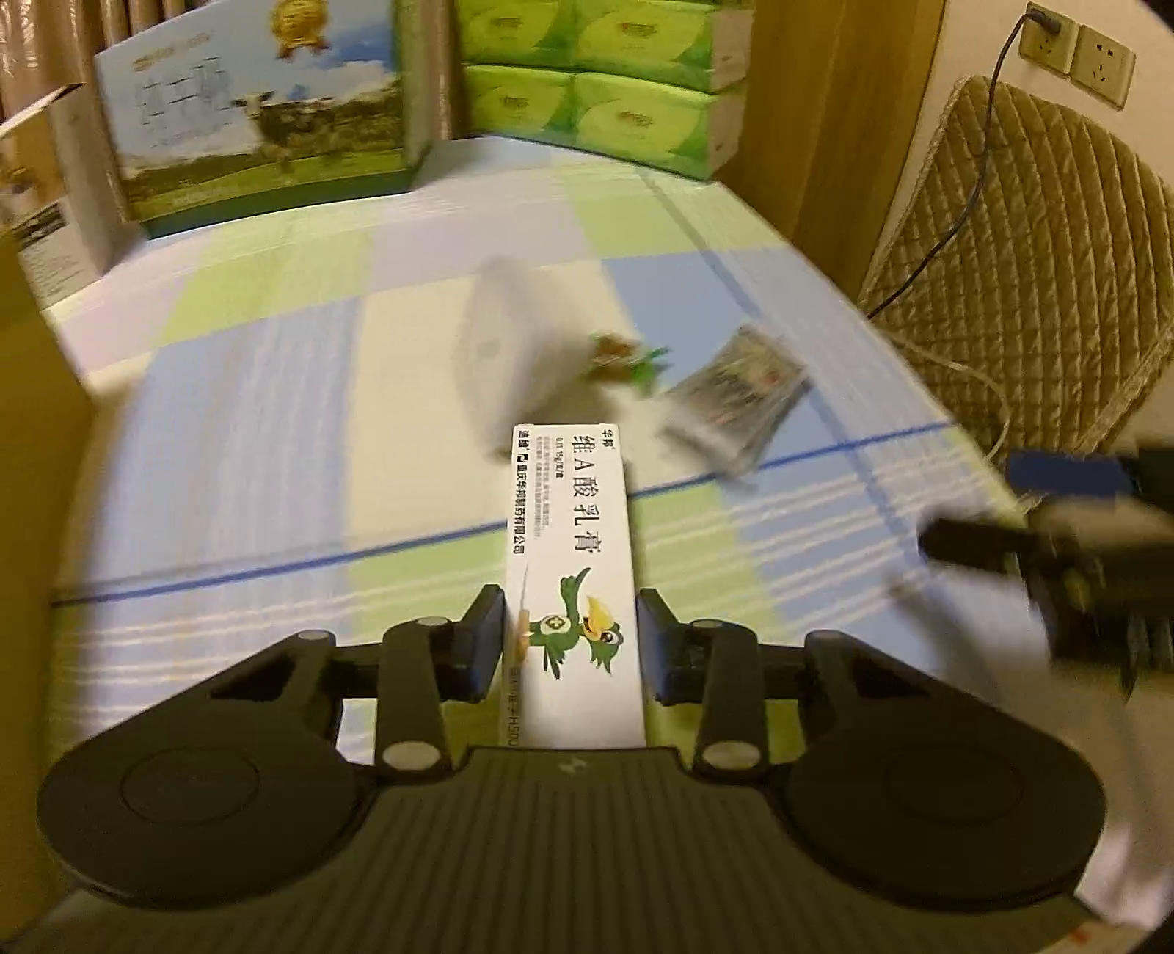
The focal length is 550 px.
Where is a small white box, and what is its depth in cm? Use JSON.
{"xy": [572, 654], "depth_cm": 13.0}
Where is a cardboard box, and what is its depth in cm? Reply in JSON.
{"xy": [242, 107], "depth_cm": 29.9}
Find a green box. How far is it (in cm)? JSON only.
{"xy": [666, 41], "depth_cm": 32.9}
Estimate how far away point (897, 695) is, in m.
0.070
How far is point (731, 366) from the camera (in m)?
0.228
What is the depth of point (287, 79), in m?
0.292
